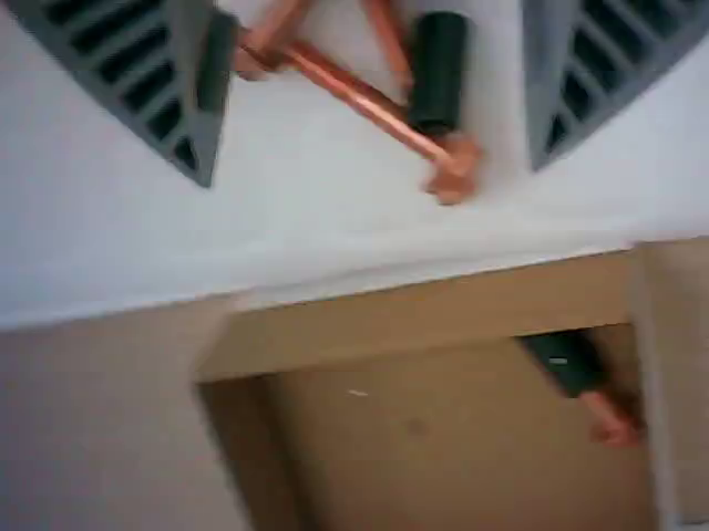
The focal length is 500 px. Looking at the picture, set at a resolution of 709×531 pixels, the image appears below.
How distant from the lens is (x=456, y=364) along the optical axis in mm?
257

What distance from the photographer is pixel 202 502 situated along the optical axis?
0.891 ft

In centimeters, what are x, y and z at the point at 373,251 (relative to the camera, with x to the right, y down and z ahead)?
(1.5, -0.4, 24.8)

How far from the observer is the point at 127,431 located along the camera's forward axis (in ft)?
0.923

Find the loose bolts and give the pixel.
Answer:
[366,102]

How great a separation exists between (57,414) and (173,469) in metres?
0.071

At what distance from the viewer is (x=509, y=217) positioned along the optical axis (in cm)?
23.0

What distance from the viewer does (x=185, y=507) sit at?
270 mm

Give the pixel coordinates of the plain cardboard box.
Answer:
[421, 315]

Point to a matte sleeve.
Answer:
(438, 66)

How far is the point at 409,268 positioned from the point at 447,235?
2.5 cm

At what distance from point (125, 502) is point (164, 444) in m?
0.033

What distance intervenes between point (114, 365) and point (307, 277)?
0.417 feet

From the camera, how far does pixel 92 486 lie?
267 millimetres

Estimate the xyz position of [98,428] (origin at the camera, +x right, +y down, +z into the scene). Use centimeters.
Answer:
(-13.5, 9.4, 27.9)

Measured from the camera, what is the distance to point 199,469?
279mm

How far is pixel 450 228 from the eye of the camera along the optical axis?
0.237 m
